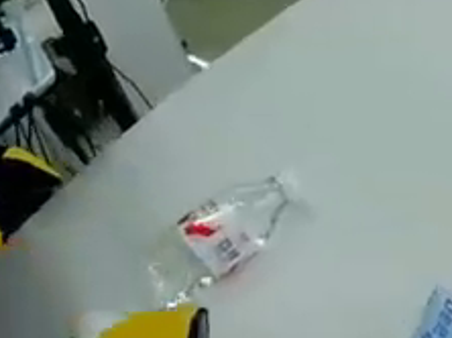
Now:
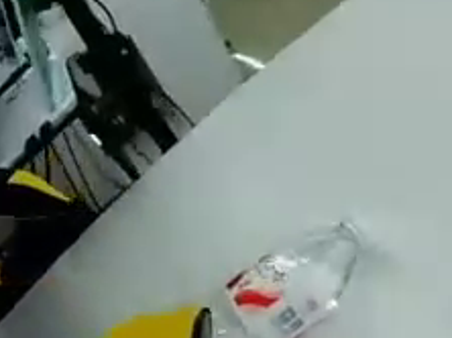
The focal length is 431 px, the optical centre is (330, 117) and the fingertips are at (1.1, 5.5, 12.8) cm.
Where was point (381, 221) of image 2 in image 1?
[308, 179]
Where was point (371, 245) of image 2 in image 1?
[297, 197]
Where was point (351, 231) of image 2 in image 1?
[280, 184]
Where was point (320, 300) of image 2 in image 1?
[251, 236]
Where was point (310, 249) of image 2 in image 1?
[245, 196]
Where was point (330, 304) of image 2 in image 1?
[260, 242]
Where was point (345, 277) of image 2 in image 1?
[272, 221]
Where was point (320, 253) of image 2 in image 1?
[253, 200]
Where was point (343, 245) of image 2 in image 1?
[272, 195]
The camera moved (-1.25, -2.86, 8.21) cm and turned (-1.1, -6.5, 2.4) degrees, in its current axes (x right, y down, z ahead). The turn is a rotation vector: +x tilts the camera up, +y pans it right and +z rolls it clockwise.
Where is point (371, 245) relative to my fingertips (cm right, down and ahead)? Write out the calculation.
Match in image 1: (297, 197)
Lens distortion: small
With the camera's turn undone = (297, 197) rotated by (1.1, 6.5, -2.4) degrees = (349, 189)
Disparity in y = 189 − 245 = -56 px
Pixels from centre = 189 − 117 = 72 px
Depth = (focal length × move down − pixels from centre × move ahead) / disparity = (431 × (-2.86) − 72 × 8.21) / (-56) = (-1232.66 − 591.12) / (-56) = -1823.78 / (-56) = 32.6 cm
Right of the camera ≈ 3.2 cm
Down from the camera ≈ 10.0 cm
Offset = (right, down, depth) − fingertips = (3.2, 10.0, 32.6) − (1.1, 5.5, 12.8) = (2.1, 4.5, 19.8) cm
Between the fingers? no
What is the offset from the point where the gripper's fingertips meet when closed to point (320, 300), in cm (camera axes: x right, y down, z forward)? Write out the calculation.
Match in image 1: (251, 236)
Lens distortion: too large to triangulate
Depth ≈ 27.2 cm
Right of the camera ≈ -0.7 cm
Down from the camera ≈ 12.4 cm
Offset = (right, down, depth) − fingertips = (-0.7, 12.4, 27.2) − (1.1, 5.5, 12.8) = (-1.8, 6.9, 14.4) cm
Between the fingers? no
